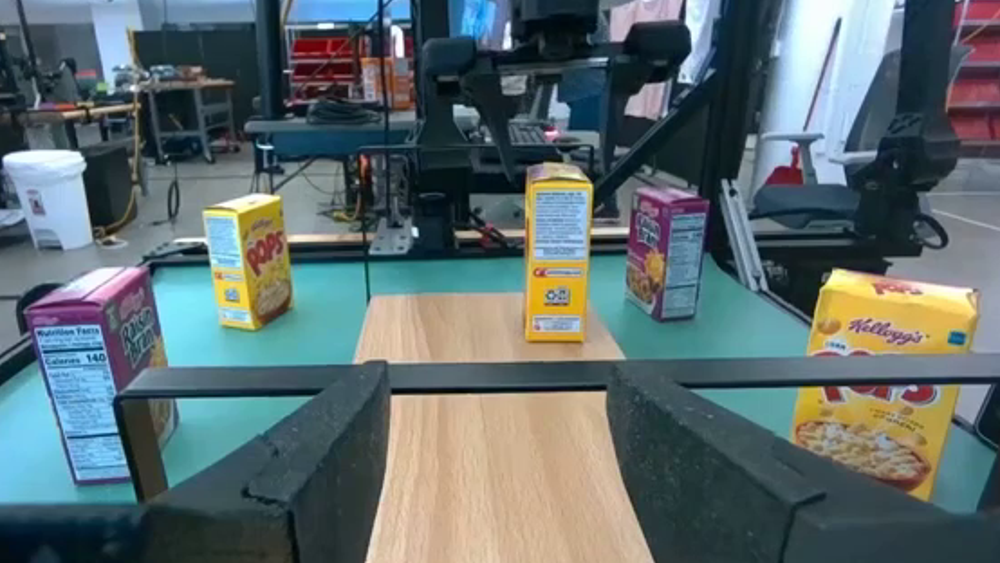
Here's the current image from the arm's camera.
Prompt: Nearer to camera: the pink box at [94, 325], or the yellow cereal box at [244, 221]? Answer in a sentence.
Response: In the depth comparison of the pink box at [94, 325] and the yellow cereal box at [244, 221], the closer one is the pink box.

